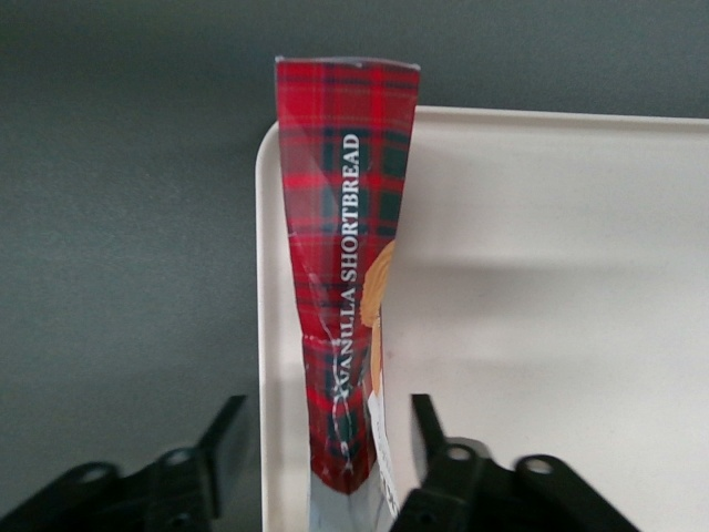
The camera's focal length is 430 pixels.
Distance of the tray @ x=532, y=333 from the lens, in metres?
0.247

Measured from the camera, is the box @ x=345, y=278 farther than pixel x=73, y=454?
no

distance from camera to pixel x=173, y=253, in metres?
0.219

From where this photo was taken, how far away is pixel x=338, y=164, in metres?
0.114

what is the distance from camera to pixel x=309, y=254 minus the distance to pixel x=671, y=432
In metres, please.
-0.147

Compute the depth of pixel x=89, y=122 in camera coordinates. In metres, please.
0.209

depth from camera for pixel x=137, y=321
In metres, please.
0.219

